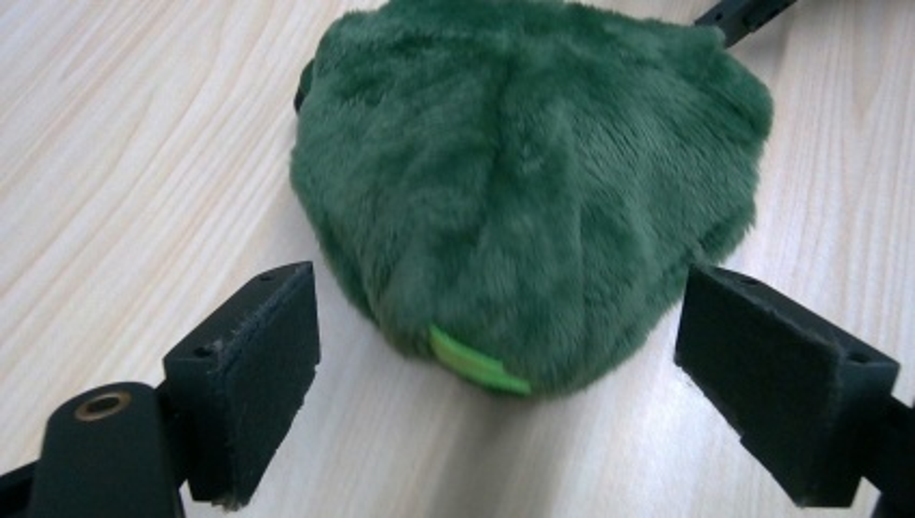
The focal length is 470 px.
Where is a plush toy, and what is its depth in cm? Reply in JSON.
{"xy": [529, 182], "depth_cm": 12.4}
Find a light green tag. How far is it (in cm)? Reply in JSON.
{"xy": [475, 359], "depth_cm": 12.5}
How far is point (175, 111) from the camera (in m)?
0.217
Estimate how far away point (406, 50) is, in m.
0.144
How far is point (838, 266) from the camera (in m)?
0.177
